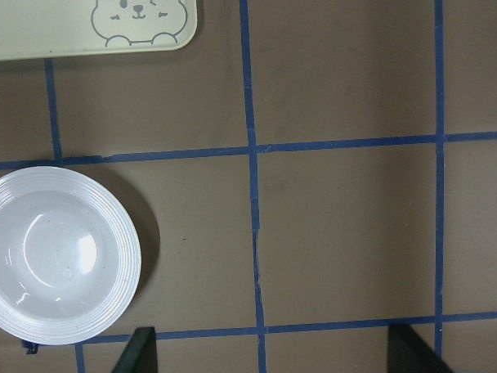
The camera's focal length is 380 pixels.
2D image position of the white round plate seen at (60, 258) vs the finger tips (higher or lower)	higher
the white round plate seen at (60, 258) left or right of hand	left
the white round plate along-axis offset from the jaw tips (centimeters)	33
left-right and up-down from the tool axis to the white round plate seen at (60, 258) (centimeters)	left: 25 and down: 6
